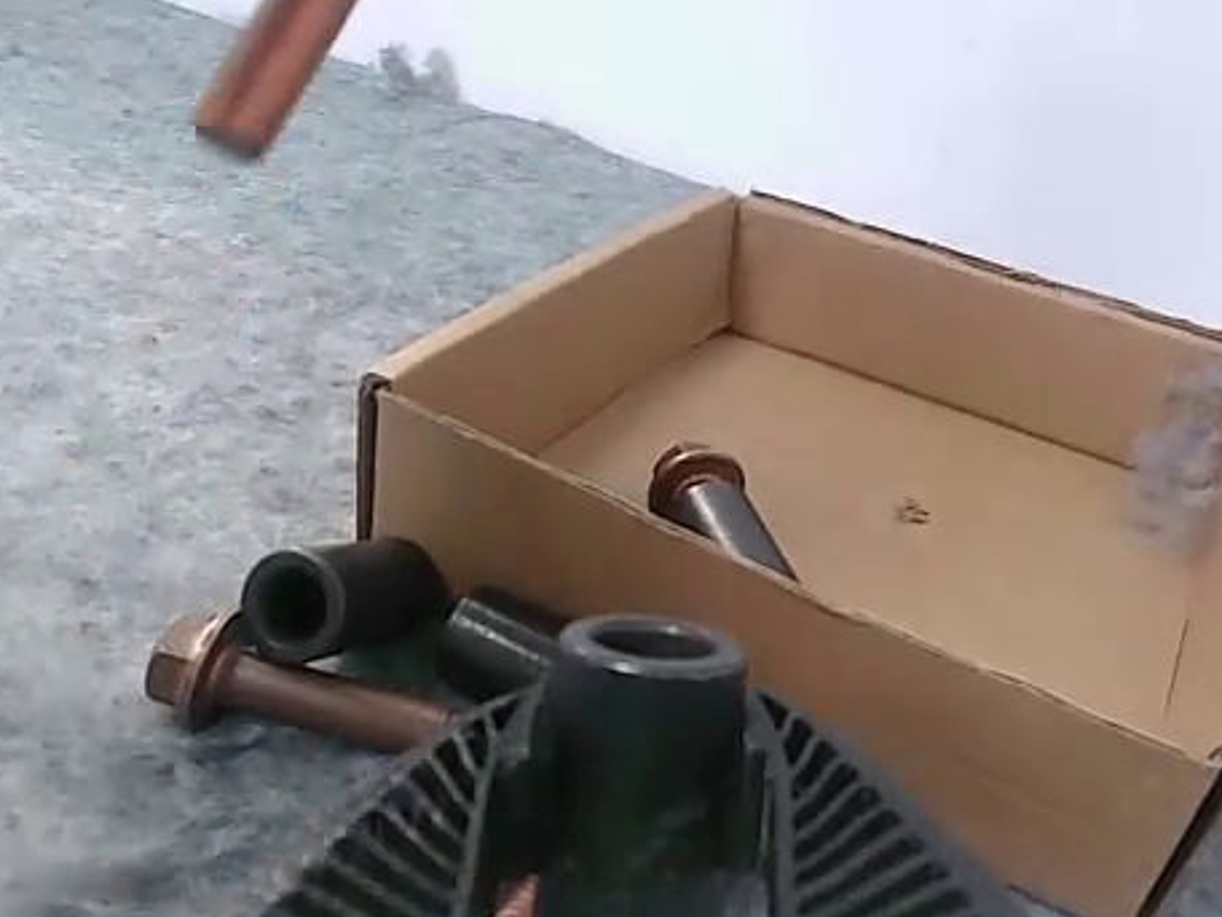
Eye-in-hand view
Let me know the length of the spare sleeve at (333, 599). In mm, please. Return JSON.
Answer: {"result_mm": 35}
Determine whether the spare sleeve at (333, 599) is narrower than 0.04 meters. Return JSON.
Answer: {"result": true}
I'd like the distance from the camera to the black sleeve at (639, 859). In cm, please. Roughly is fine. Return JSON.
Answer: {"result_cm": 11}
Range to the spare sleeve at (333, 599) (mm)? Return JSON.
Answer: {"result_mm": 188}
